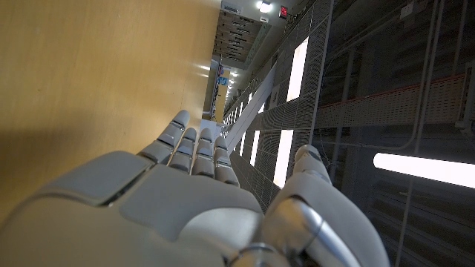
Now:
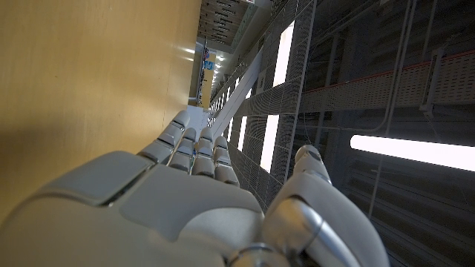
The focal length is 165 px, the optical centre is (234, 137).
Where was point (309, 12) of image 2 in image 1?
[323, 28]
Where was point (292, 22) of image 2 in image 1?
[306, 38]
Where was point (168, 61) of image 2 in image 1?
[183, 76]
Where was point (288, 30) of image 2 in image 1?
[302, 46]
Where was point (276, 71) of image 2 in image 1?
[289, 86]
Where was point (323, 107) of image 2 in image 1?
[341, 123]
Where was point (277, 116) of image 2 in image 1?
[291, 131]
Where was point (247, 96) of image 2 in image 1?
[260, 111]
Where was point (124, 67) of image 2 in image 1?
[133, 80]
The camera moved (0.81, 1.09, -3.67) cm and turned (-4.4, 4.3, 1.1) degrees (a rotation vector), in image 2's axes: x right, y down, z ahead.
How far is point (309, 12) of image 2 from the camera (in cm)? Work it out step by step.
Match in image 1: (323, 28)
Lens distortion: small, but non-square pixels can throw off triangulation
Depth by eye ≈ 330.1 cm
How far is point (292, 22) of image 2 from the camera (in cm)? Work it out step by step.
Match in image 1: (306, 38)
Lens distortion: small, but non-square pixels can throw off triangulation
Depth by eye ≈ 387.1 cm
